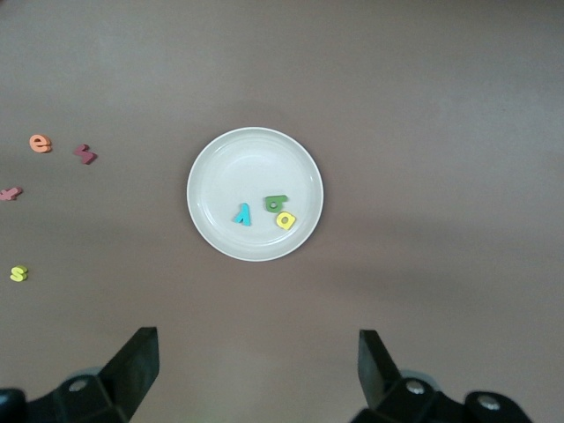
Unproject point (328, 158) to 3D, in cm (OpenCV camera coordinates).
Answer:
(6.6, -8.2, 51.0)

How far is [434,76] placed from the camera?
0.483 m

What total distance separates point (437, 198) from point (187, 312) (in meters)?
0.443

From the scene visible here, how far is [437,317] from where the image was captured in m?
0.565

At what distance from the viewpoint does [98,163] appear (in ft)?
1.686

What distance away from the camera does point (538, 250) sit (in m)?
0.539

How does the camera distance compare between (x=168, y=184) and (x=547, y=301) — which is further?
(x=547, y=301)

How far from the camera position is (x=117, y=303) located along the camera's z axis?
22.37 inches

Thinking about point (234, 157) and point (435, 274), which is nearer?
point (234, 157)

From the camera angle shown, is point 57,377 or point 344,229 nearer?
point 344,229

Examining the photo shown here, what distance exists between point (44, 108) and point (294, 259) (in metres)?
0.437

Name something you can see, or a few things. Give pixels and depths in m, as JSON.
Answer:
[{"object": "beige plate", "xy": [221, 166], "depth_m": 0.506}]

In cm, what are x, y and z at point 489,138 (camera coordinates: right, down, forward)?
(30.4, -11.0, 50.2)

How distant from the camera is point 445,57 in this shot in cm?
47.7

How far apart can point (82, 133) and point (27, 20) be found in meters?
0.162

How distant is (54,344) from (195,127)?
0.453 meters

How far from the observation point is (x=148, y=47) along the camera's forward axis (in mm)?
476

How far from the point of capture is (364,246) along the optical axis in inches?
21.23
